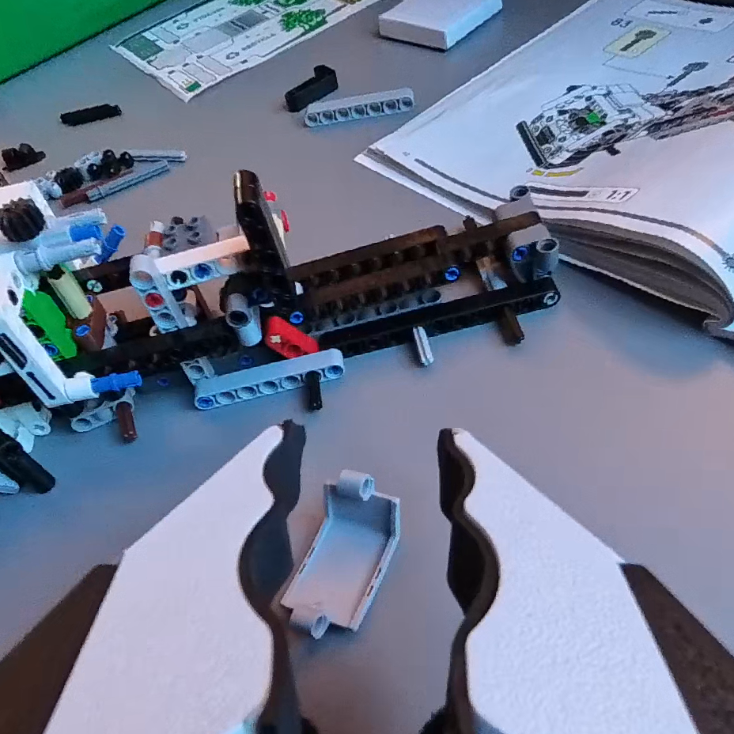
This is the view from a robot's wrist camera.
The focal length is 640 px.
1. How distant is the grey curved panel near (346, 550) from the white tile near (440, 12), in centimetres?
32.0 cm
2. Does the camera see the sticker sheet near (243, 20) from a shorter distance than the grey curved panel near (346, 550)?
No
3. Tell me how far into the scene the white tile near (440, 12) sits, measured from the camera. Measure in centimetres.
39.2 cm
